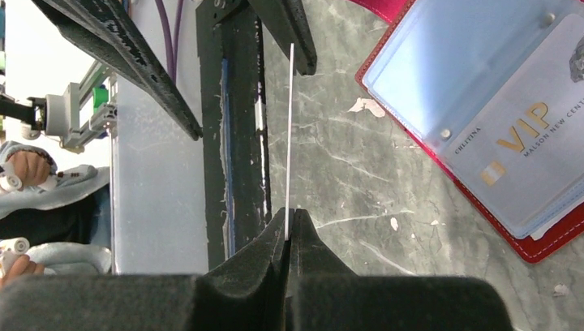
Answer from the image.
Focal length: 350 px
Prompt: In this picture, how far from the camera is the spot at (x=405, y=143)? Tell me briefly.
Response: The spot at (x=405, y=143) sits about 8.9 inches away.

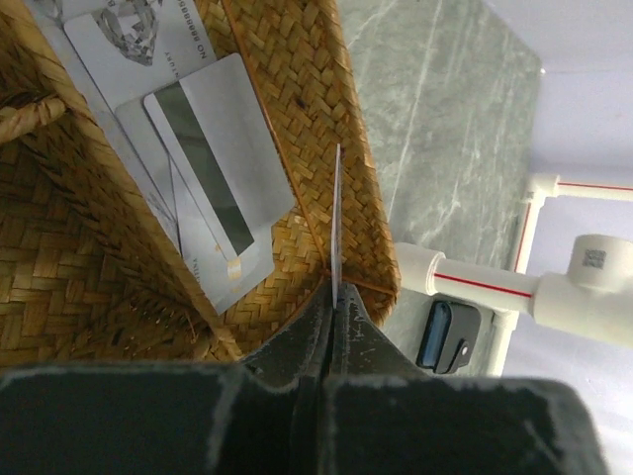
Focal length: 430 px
Prompt: In this picture, how far from the camera is the spot at (x=532, y=305)? Tell me briefly.
Response: The spot at (x=532, y=305) sits about 9.9 inches away.

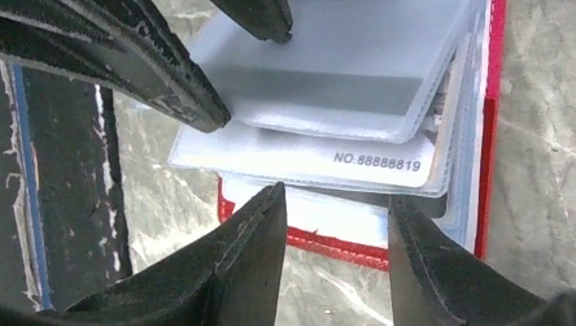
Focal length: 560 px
Prompt: In this picture, how far from the camera is the spot at (x=478, y=151)? Tell me briefly.
Response: The spot at (x=478, y=151) sits about 6.1 inches away.

